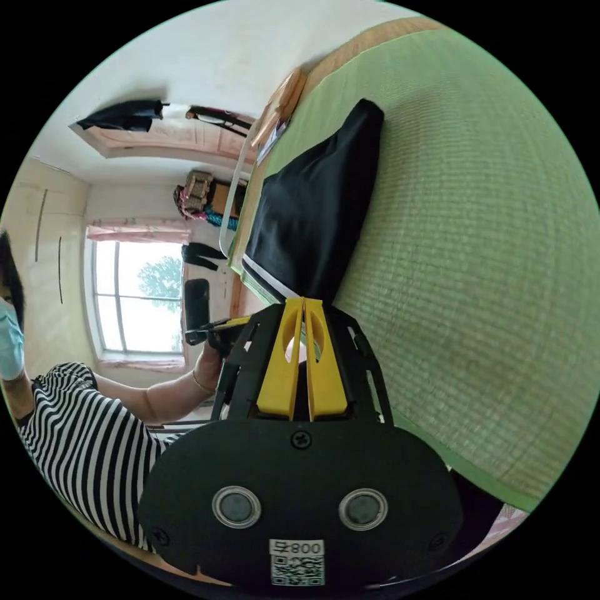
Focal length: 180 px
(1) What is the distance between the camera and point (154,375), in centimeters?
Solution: Somewhere near 254.7 centimeters.
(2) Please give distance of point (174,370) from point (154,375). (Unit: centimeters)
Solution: Around 48.1 centimeters.
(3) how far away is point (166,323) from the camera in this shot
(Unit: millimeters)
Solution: I'd estimate 2806 millimeters.
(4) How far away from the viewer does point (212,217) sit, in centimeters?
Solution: Close to 198.0 centimeters.
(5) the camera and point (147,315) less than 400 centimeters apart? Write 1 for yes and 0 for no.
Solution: 1
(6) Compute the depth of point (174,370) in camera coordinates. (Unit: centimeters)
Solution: Approximately 274.3 centimeters.
